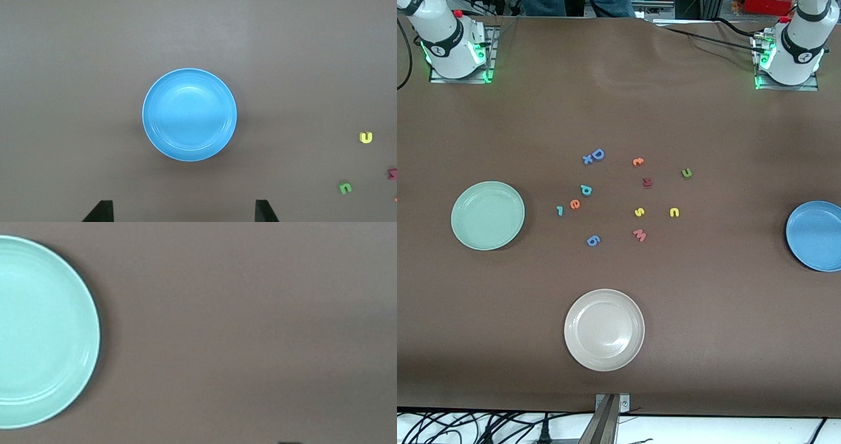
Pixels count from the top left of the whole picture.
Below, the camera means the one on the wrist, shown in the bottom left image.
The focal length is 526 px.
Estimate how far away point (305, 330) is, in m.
0.548
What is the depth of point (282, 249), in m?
0.539
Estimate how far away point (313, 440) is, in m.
0.560
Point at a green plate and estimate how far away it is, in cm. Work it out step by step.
Location: (2, 330)
Edges: (2, 236), (2, 428)
Size in pixels = 428 − 236 = 192 px
Real size ≈ 19.9 cm
Depth = focal length × real size / size in pixels = 526 × 19.9 / 192 = 54.5 cm
